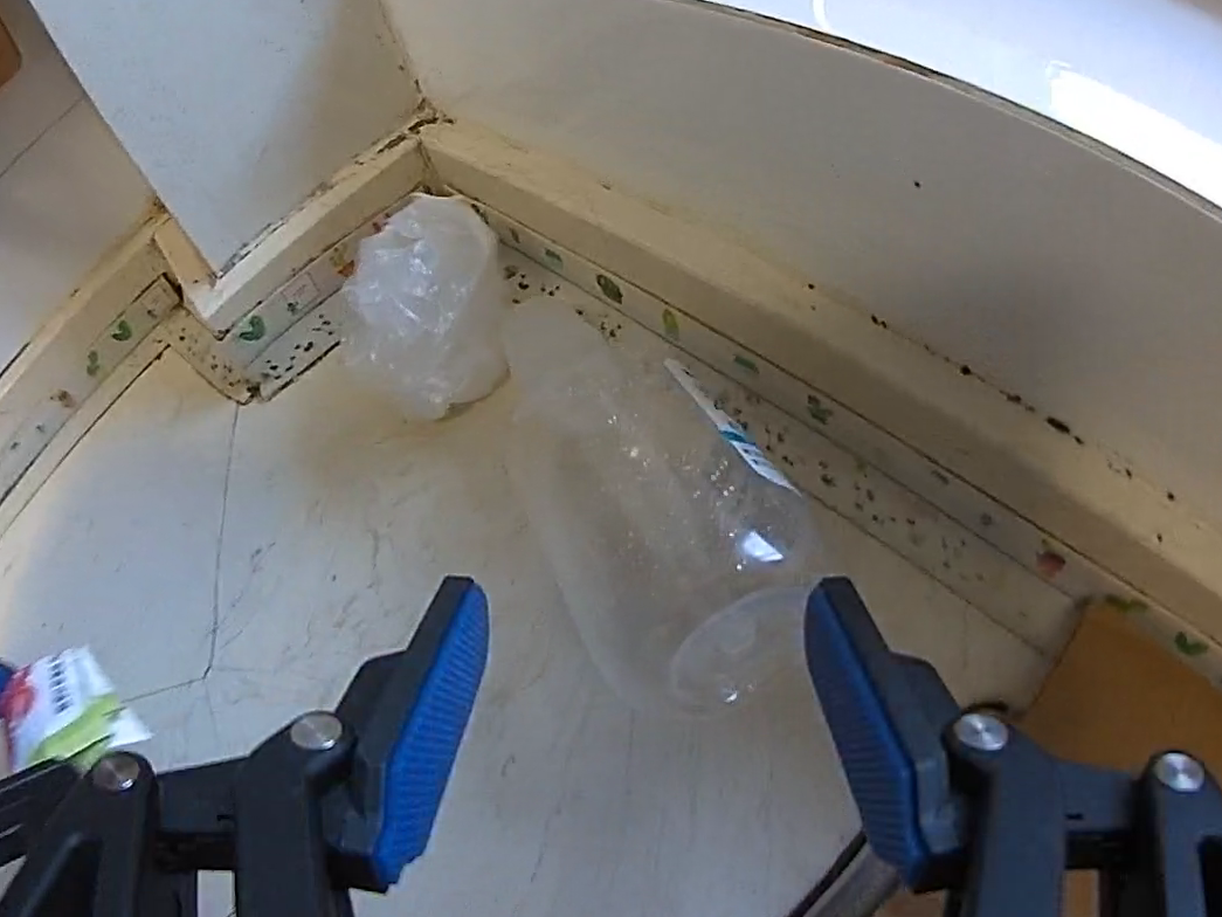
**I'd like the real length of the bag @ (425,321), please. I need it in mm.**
close to 68 mm

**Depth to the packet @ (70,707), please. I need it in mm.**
Close to 181 mm.

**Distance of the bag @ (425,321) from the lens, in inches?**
Maybe 7.2 in.

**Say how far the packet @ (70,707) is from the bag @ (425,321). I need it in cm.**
Straight line: 20.1 cm.

